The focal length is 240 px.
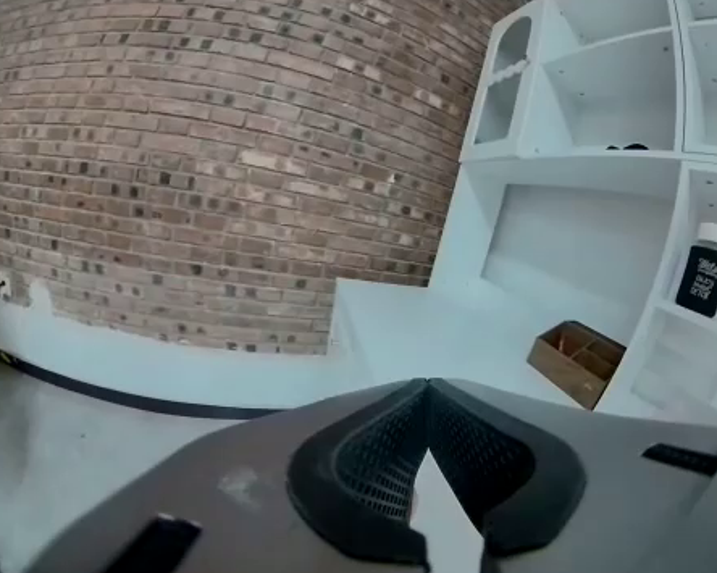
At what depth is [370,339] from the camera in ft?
1.681

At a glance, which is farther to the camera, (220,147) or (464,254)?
(464,254)

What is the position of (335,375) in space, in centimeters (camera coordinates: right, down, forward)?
(-7.5, 26.6, 73.6)

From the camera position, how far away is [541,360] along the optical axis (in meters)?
0.437

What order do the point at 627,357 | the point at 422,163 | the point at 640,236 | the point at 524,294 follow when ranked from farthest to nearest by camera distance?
the point at 422,163
the point at 524,294
the point at 640,236
the point at 627,357

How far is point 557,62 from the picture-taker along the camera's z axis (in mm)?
345

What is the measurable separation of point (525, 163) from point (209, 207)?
0.994 metres

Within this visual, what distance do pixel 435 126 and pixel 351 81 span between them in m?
0.359

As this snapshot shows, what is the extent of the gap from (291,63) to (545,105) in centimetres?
81.3

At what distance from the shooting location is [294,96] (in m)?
0.679

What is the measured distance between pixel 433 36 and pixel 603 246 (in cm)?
100.4

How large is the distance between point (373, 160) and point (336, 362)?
690 millimetres

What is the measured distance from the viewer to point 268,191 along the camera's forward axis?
2.592 feet

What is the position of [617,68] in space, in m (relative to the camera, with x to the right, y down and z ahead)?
(0.599, -0.538, 0.234)

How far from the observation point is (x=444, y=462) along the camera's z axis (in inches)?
3.59

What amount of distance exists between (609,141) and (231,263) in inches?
50.81

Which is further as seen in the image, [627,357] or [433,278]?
[433,278]

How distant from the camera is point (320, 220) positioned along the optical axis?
86.2 cm

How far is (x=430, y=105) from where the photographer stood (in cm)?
75.9

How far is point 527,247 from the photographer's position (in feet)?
2.471

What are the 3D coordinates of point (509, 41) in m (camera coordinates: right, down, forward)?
(0.468, -0.856, 0.487)

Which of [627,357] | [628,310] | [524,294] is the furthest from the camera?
[524,294]
